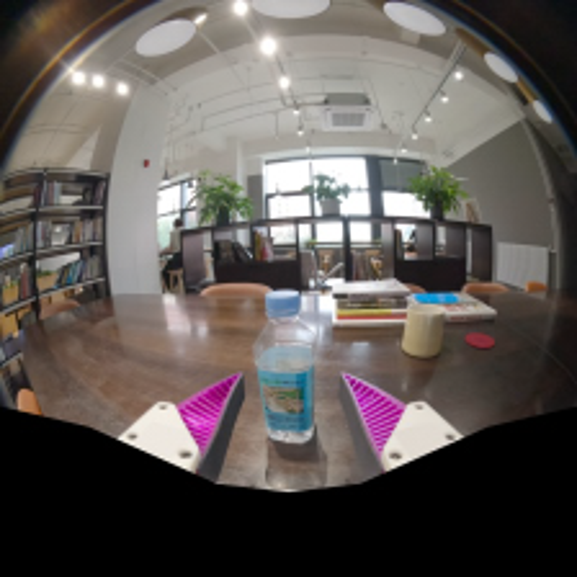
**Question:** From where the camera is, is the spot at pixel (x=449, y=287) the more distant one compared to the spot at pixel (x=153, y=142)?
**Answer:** no

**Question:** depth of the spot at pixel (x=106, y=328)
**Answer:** approx. 0.58 m

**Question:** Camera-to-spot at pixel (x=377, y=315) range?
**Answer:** approx. 0.57 m

